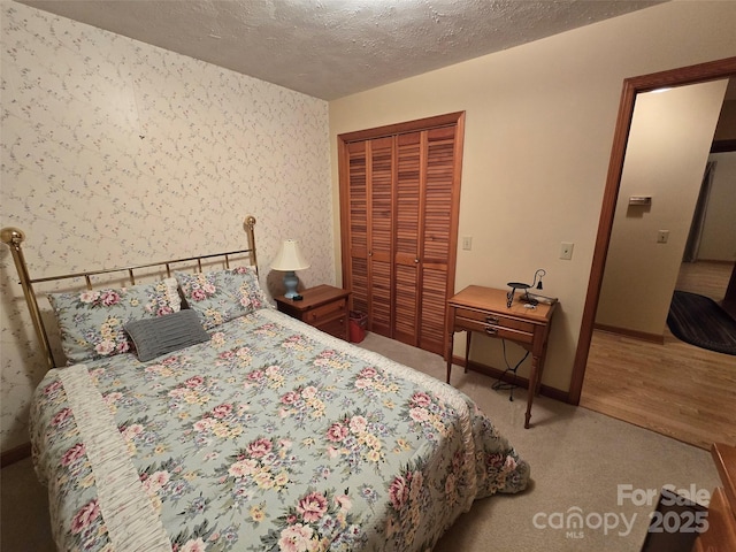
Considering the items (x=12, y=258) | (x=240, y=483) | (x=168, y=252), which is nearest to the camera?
(x=240, y=483)

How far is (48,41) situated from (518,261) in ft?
10.1

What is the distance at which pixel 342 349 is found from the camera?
1.73 meters

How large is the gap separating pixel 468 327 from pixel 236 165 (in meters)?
2.17

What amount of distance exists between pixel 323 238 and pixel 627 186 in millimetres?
3178

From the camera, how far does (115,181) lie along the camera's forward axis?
73.5 inches

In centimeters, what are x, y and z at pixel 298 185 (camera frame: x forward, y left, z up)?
(289, 67, 87)

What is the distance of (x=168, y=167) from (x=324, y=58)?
132cm

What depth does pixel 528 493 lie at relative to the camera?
149cm

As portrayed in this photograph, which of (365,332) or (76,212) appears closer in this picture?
(76,212)

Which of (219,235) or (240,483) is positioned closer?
(240,483)

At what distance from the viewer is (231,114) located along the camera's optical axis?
2316 mm

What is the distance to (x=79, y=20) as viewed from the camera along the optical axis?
1.63 m

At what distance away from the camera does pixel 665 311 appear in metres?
2.92

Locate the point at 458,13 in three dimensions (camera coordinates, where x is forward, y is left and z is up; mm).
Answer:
(1578, -477, 1389)

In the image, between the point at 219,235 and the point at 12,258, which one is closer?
the point at 12,258

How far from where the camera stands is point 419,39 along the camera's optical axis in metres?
1.84

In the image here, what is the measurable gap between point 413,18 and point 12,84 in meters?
2.10

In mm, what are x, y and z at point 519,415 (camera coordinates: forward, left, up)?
(2027, -1027, -949)

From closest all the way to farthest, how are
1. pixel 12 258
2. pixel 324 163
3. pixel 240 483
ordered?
pixel 240 483 → pixel 12 258 → pixel 324 163

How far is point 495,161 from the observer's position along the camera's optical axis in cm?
216

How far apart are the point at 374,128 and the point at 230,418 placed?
2.52 meters

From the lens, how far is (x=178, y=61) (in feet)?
6.61
